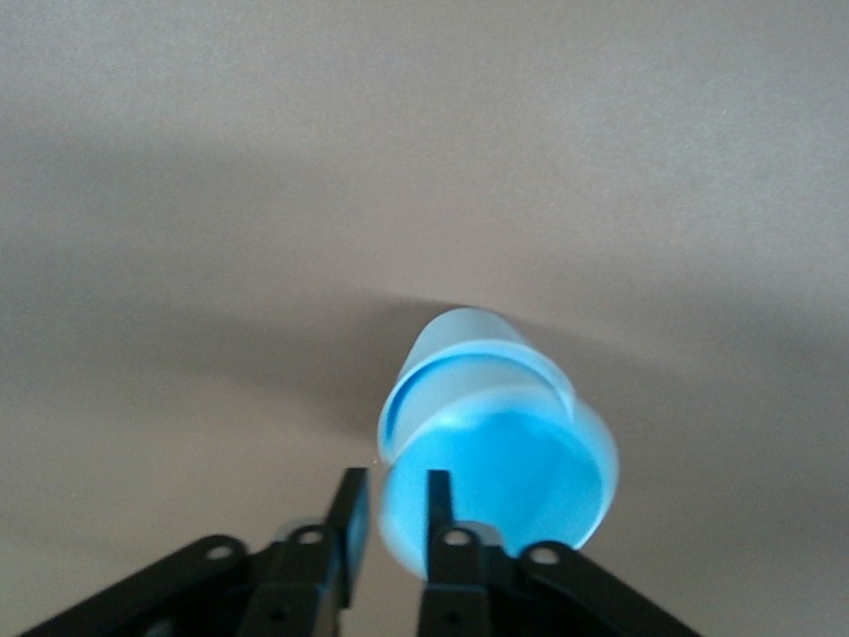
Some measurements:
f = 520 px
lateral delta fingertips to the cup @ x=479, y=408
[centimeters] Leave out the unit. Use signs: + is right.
2.7
